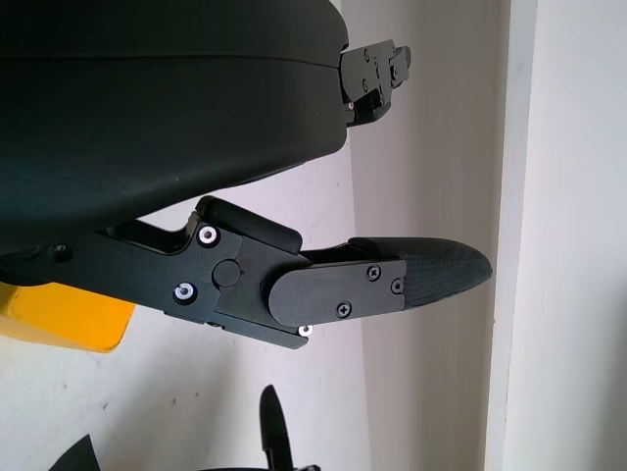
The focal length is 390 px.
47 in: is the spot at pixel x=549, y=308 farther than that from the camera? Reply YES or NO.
NO
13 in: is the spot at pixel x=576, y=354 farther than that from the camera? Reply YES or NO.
YES
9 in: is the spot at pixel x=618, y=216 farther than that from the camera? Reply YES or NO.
YES
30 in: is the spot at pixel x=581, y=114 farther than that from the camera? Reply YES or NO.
NO
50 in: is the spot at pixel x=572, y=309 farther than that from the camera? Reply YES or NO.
NO
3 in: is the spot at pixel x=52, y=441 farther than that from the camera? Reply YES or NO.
YES
